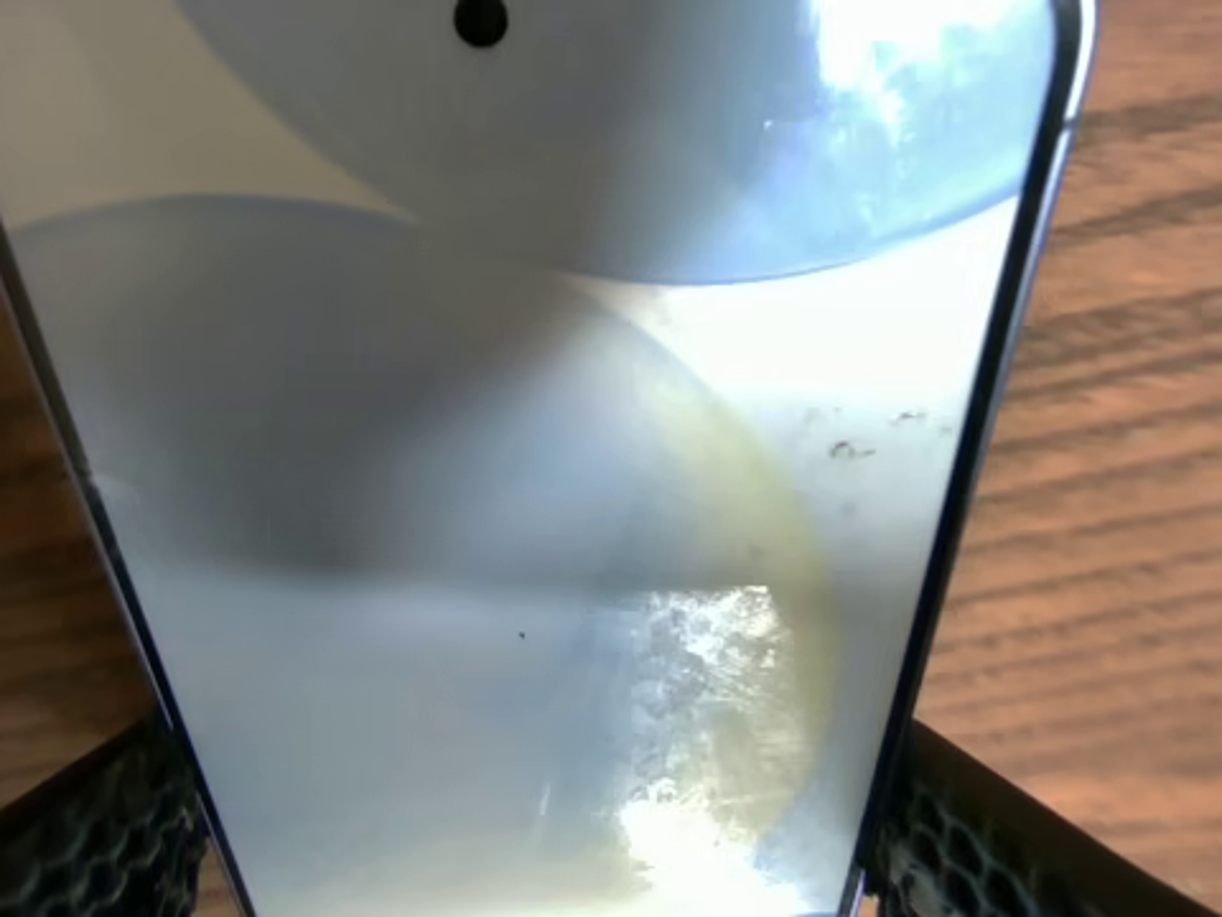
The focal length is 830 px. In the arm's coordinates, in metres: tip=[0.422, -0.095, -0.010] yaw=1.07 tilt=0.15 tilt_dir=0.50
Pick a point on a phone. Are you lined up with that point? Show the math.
Phone: pixel (518, 289)
Spot straight below the gripper: (543, 753)
Offset right in the image: about -0.003 m
Offset up in the image: about 0.058 m
Image right, in the arm's axes = (cos(yaw), sin(yaw)) = (cos(1.07), sin(1.07)) = (0.480, 0.877)
Image up, in the arm's axes = (-sin(yaw), cos(yaw)) = (-0.877, 0.480)
Move = offset right * image right + offset up * image up = -0.003 * (0.480, 0.877) + 0.058 * (-0.877, 0.480) = (-0.052, 0.025) m
Target = tip + move = (0.422, -0.095) + (-0.052, 0.025) = (0.370, -0.070) m
Distance to move = sqrt((-0.052)^2 + 0.025^2) = 0.058 m
Lined up (within 0.02 m)? 0.058 >= 0.02, so no
